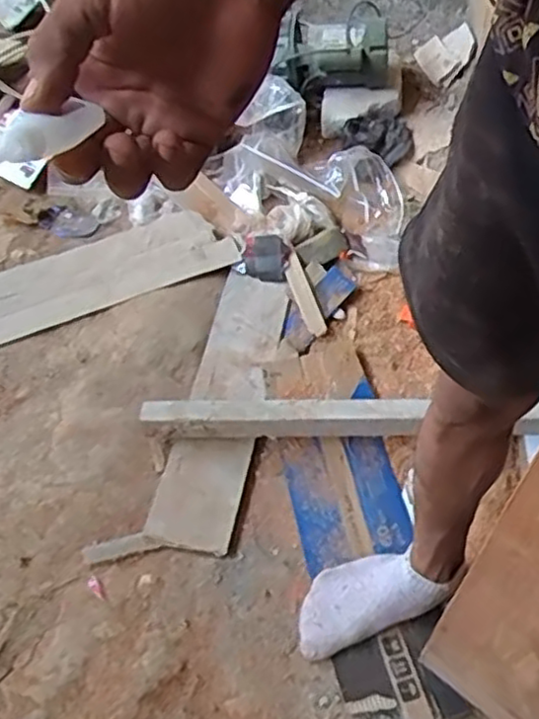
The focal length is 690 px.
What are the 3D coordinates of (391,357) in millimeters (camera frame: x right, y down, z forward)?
(228, -6, 1268)

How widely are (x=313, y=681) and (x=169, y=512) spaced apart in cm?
30.4

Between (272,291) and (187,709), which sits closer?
(187,709)

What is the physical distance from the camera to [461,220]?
0.52 metres

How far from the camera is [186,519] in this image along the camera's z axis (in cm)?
104.5

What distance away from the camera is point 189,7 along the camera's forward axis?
0.31 meters

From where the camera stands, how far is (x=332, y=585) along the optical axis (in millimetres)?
1002

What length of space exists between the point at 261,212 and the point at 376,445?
1.886 feet

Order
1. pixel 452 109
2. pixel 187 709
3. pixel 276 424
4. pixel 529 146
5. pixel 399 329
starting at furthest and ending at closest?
pixel 452 109 > pixel 399 329 > pixel 276 424 > pixel 187 709 > pixel 529 146

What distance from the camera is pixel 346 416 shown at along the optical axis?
1098 millimetres

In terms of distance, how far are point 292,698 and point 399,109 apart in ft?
4.25

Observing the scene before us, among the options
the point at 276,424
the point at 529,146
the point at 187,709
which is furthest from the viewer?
the point at 276,424

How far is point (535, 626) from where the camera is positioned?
0.46 m

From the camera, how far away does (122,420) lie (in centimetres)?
115.4

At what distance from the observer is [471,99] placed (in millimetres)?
480

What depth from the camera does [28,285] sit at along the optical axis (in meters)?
1.37

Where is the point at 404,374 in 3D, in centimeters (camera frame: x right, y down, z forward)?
(24.8, 2.6, 124.6)

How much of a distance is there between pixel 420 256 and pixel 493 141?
17.7 cm

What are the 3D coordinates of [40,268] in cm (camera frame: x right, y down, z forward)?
(-44.5, -18.3, 138.3)

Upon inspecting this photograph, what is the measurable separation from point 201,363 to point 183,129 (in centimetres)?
87.7

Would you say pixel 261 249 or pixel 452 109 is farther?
pixel 452 109

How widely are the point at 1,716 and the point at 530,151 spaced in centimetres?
87.5
